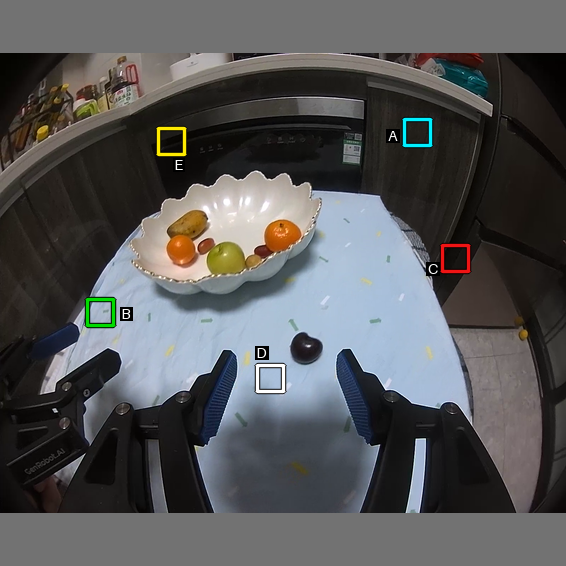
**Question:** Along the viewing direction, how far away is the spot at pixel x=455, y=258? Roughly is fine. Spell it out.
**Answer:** fifty-four centimetres

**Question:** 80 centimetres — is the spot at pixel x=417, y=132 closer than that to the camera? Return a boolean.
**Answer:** true

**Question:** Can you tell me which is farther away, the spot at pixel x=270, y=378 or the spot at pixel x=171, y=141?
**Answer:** the spot at pixel x=171, y=141

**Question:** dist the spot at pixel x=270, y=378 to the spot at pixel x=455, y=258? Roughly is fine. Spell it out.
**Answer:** sixty-eight centimetres

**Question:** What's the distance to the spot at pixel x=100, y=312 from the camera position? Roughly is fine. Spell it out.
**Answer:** twenty-six centimetres

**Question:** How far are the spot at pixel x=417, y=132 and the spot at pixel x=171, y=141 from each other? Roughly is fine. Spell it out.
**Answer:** sixty-four centimetres

